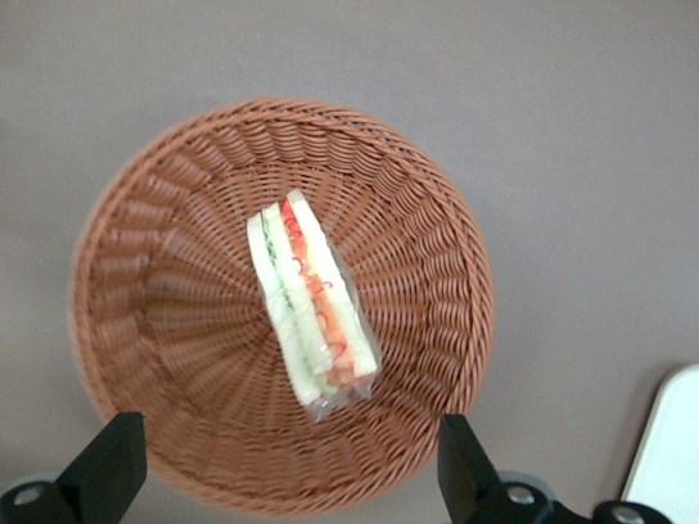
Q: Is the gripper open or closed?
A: The gripper is open, with its two black fingers spread wide apart.
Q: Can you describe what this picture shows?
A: A sandwich in clear wrapping lies in a round brown wicker basket on a grey surface, with two black gripper fingers at the bottom and part of a white object at the lower right.
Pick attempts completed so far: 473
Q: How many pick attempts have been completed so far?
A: 473 pick attempts
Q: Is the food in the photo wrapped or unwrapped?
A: It is wrapped in clear plastic.
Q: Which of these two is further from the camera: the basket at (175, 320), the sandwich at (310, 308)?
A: basket
